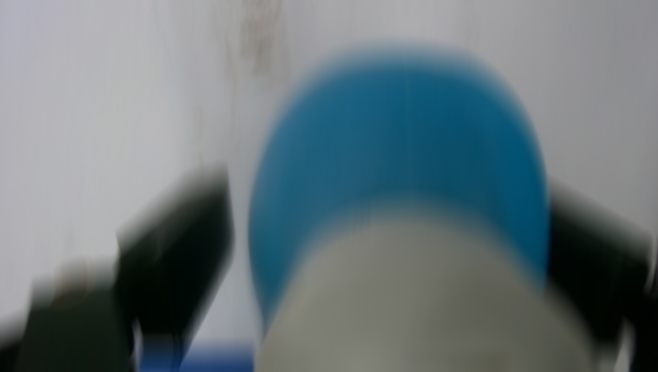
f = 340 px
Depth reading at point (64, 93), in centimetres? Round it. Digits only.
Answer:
22
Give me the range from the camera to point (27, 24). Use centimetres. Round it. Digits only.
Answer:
21
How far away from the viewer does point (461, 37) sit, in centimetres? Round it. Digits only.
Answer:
19
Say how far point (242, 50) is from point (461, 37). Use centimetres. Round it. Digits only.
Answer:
13
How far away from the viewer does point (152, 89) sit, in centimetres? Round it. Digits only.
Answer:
21
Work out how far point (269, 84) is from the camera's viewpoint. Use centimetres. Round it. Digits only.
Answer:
21
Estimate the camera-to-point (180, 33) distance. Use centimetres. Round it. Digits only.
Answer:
20
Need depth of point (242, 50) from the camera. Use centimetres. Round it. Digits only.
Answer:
20
